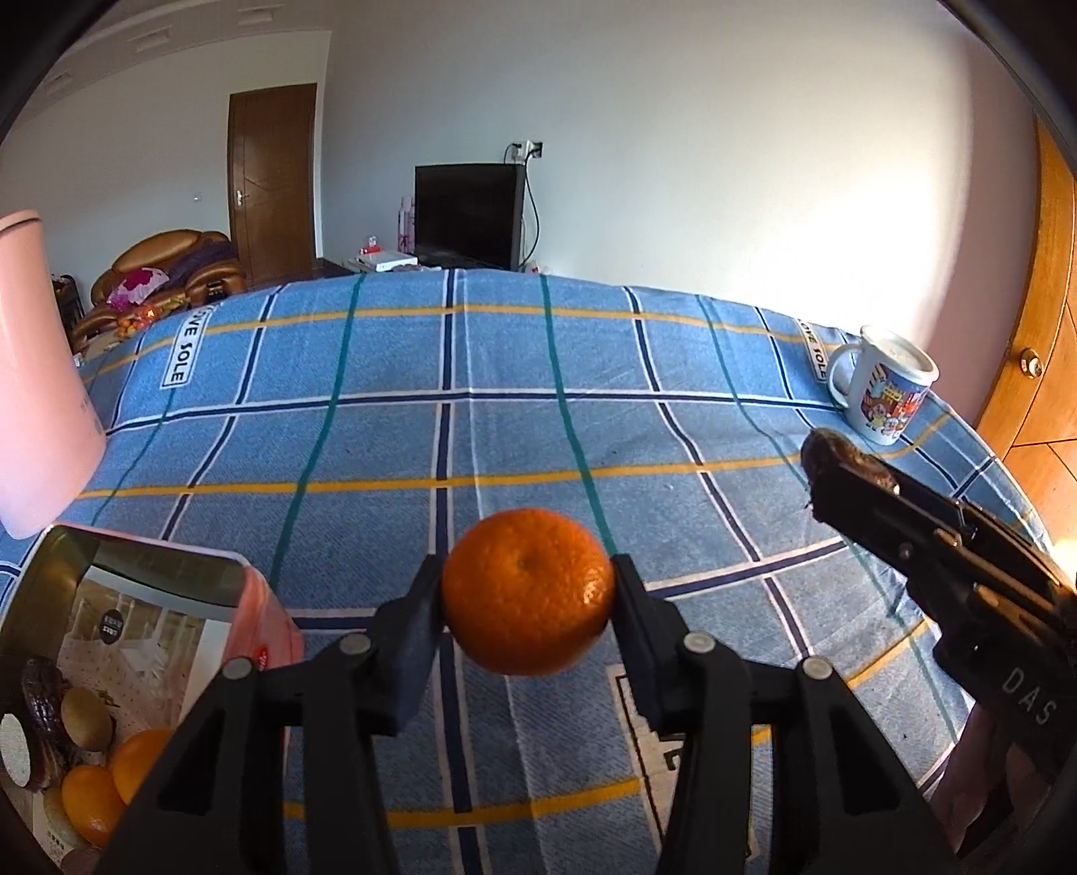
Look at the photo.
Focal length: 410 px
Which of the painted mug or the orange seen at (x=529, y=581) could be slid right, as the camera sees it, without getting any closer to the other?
The painted mug
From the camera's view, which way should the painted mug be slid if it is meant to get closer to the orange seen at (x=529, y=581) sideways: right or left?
Left
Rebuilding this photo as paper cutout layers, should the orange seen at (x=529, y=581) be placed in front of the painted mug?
Yes
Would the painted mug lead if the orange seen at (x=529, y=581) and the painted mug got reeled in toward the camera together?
No
